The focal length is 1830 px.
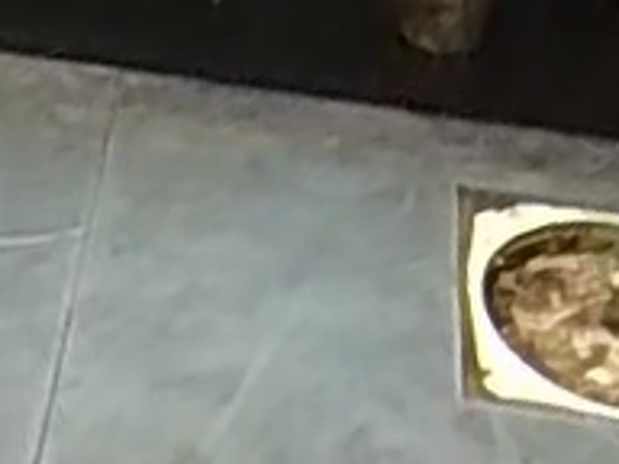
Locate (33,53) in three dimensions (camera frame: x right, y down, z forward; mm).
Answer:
(-191, -124, 1258)

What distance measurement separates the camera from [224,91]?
1.275 metres

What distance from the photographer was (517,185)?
4.058 ft

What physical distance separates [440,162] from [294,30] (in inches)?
5.18

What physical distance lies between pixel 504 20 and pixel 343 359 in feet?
0.901

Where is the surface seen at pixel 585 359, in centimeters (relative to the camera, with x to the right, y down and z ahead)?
(16.4, 7.6, 113.4)

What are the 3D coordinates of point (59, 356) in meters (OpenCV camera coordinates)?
(-0.139, 0.069, 1.021)

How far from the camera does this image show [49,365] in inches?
39.84

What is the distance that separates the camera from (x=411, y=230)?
1.172 meters

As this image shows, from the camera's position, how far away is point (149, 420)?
100.4 cm

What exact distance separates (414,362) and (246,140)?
0.775 feet

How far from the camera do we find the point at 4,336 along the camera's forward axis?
40.60 inches

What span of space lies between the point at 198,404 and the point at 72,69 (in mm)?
320

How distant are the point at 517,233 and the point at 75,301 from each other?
309 millimetres

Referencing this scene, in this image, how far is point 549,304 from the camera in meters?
1.161

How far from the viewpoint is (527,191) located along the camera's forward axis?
1.240m

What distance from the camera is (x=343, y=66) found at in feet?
4.162

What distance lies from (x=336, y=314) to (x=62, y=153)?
0.214m
